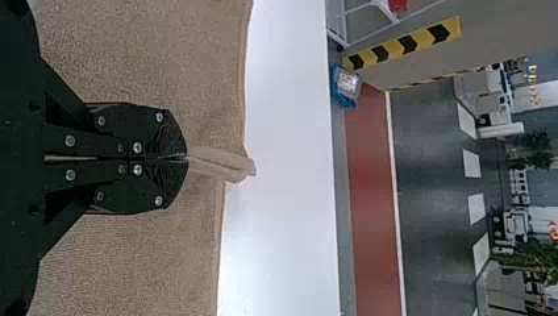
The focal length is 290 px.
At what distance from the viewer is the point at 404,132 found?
10.702ft

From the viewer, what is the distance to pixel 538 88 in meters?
9.944

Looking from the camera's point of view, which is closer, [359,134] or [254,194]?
[254,194]

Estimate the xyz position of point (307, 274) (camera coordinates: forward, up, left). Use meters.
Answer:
(0.390, -0.161, -0.033)

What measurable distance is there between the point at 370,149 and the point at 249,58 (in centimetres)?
233.4

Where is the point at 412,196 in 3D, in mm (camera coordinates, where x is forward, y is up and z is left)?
(3243, -456, -1472)

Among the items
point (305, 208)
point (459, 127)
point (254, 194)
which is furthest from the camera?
point (459, 127)

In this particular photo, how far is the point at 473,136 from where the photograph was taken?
6.796 metres

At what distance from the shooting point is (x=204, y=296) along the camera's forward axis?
0.861 feet

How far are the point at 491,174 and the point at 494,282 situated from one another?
137.39 inches

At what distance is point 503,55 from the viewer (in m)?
2.039

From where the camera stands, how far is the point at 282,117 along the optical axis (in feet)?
1.266

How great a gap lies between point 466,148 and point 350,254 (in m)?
5.187

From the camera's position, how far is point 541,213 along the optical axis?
1075.4 cm

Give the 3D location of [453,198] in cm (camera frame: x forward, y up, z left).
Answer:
(465.5, -67.8, -278.9)

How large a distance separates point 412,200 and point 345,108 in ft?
5.362

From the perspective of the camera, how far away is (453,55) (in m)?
2.014

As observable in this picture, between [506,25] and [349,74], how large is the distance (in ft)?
3.059

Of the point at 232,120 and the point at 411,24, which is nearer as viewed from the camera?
the point at 232,120

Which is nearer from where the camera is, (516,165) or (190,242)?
(190,242)

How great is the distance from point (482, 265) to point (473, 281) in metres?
1.078

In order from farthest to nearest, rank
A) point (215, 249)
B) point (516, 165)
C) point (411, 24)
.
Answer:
point (516, 165) > point (411, 24) > point (215, 249)

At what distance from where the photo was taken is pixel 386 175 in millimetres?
2752
